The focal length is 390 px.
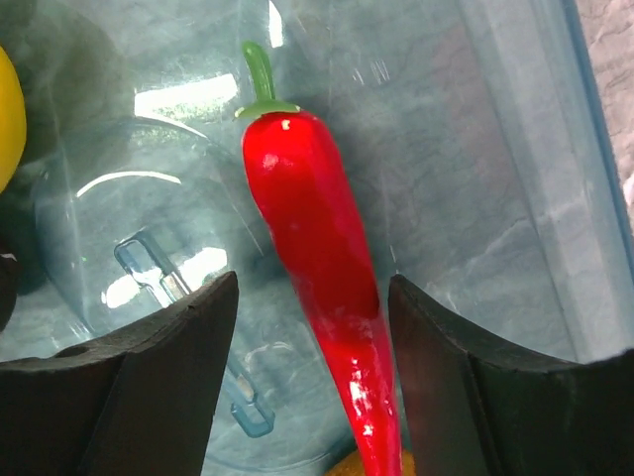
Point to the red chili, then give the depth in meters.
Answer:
(317, 248), 0.127 meters

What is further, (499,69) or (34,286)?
(34,286)

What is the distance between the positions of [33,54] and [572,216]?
20.8 cm

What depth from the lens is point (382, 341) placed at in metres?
0.15

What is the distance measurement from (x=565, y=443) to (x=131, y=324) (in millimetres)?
90

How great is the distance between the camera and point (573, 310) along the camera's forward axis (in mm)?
171

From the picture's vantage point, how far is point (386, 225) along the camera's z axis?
155 mm

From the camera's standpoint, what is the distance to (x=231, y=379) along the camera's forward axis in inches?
7.10

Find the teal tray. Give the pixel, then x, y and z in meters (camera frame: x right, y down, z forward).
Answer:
(514,149), at (0.071, -0.033, 0.145)

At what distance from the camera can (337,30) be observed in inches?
5.12

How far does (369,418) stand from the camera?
150 mm

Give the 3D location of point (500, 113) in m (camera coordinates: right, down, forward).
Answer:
(0.064, -0.045, 0.141)

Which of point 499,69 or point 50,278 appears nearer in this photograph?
point 499,69

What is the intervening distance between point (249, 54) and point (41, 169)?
0.09 metres

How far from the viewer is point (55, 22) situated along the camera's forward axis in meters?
0.13

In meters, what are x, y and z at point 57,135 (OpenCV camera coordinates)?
(-0.098, -0.037, 0.141)

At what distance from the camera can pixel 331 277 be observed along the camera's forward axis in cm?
13.2
